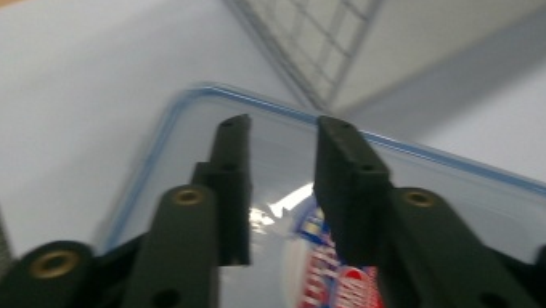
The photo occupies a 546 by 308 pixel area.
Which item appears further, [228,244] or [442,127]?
[442,127]

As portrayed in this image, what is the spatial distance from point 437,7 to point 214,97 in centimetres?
19.8

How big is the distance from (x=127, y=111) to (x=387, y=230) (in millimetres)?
197

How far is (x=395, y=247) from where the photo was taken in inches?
2.75

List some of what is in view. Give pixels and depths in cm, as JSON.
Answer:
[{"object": "lid", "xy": [482, 202], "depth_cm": 22.2}]

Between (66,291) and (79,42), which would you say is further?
(79,42)

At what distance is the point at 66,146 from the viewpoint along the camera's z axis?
21.1 cm

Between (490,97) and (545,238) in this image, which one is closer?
(545,238)

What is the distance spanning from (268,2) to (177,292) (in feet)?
0.853

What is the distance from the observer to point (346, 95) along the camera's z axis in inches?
9.53

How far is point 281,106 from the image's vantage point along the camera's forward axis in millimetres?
231

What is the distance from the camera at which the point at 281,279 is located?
0.188m

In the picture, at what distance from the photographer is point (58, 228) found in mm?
190

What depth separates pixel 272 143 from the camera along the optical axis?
0.727 ft

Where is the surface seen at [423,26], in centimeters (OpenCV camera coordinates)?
(11.7, -10.0, 27.6)

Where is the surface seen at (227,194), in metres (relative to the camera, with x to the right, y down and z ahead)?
(-0.011, 0.010, 0.083)

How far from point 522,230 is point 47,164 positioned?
0.293 metres

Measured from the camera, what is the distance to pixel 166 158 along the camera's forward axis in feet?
0.701
